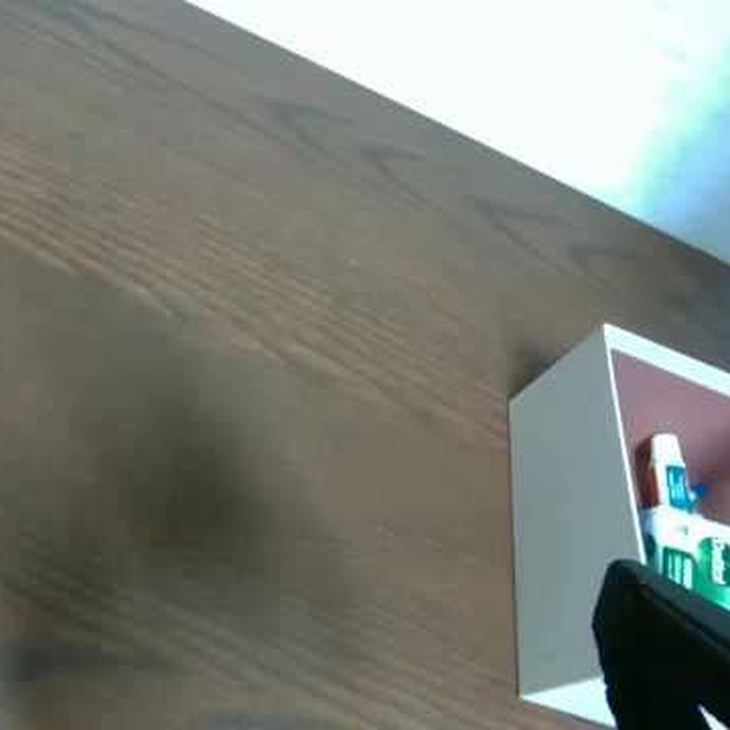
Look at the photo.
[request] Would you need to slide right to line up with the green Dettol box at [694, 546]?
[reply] Yes.
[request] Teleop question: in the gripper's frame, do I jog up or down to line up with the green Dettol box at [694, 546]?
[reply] Down.
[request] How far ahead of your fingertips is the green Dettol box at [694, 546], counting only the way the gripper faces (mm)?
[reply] ~218 mm.
